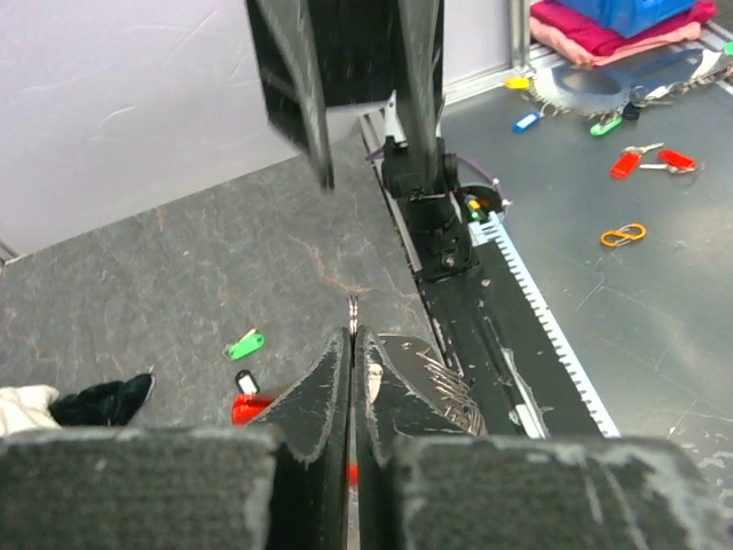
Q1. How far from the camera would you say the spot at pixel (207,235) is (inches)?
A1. 31.6 in

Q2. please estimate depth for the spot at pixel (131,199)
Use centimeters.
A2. 91.6 cm

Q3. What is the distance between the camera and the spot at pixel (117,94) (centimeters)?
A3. 77.5 cm

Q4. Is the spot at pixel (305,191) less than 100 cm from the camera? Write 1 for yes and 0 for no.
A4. 1

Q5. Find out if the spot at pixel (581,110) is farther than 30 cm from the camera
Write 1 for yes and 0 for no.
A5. 1

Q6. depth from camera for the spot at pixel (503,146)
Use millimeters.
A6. 748 mm

